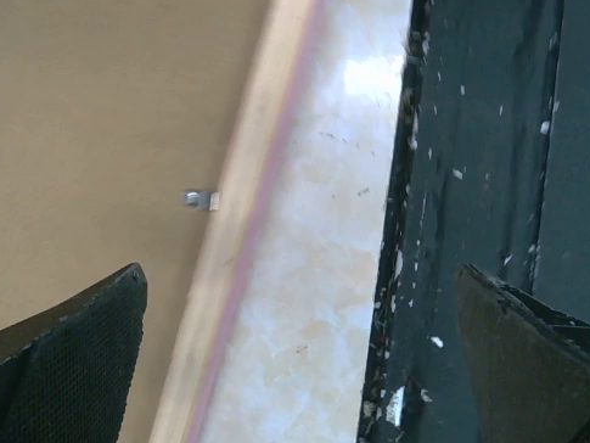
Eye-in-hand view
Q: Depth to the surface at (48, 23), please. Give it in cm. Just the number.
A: 27.7
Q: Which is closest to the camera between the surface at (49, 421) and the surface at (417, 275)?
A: surface at (49, 421)
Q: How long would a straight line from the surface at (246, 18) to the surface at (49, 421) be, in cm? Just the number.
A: 21.8
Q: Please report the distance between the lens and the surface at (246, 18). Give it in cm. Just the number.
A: 26.1
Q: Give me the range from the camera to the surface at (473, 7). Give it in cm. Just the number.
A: 24.3
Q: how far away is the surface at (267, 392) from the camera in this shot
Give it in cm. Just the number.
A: 25.3
